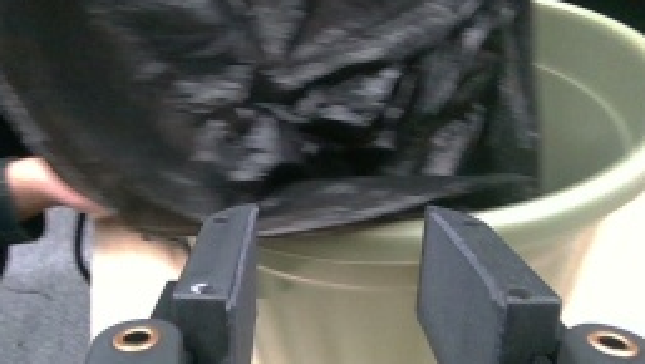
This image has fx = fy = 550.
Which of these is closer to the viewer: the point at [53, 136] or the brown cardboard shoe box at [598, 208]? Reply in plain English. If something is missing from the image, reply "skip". skip
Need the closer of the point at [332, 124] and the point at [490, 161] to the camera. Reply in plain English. The nearer one is the point at [332, 124].
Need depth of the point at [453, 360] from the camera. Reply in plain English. The depth is 8.9 cm.
